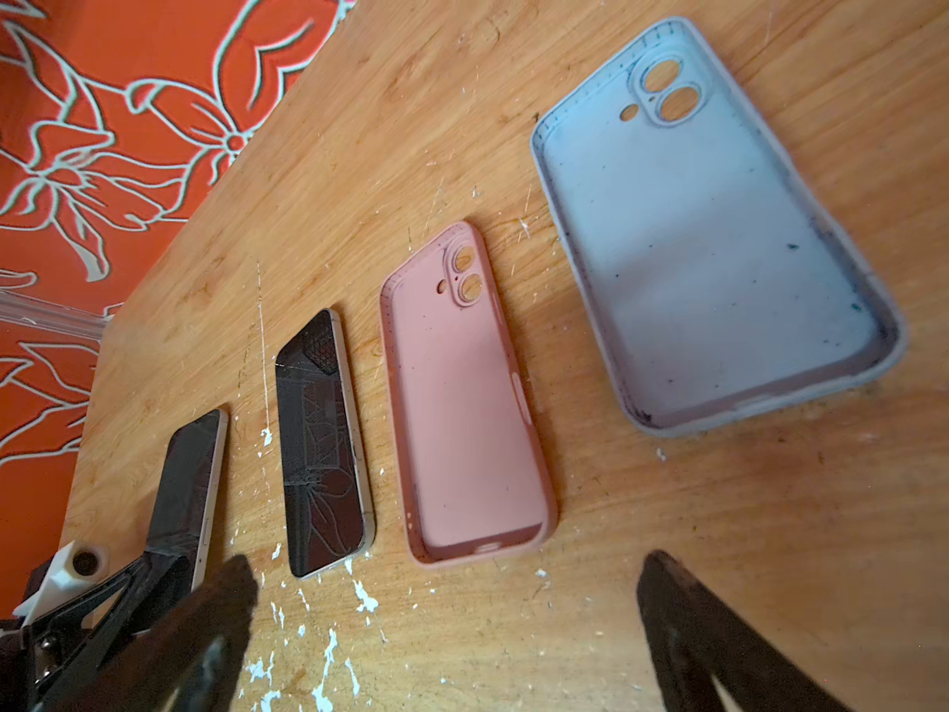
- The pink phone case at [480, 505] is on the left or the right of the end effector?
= right
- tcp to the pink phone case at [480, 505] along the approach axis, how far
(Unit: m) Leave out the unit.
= 0.064
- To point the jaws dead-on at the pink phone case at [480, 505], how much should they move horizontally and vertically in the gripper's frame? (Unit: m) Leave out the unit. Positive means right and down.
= (0.015, 0.049)
